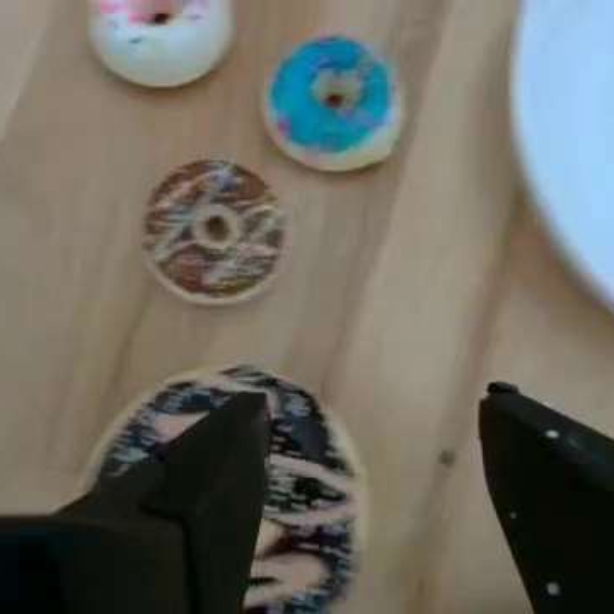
(1) After mirroring the image horizontally, which of the two has the smaller x coordinate, the blue sprinkled donut seen at (331, 99) or the tiny brown donut seen at (214, 214)?
Solution: The blue sprinkled donut
(2) Is the tiny brown donut seen at (214, 214) in the direction the gripper goes when it moves right in the camera image?
Solution: No
(3) After mirroring the image top-to-bottom, which would appear higher, the tiny brown donut seen at (214, 214) or the blue sprinkled donut seen at (331, 99)?
Solution: The tiny brown donut
(4) If the image were displayed upside down on a monitor, which of the blue sprinkled donut seen at (331, 99) or the tiny brown donut seen at (214, 214) would a viewer see further down the screen?
Solution: The blue sprinkled donut
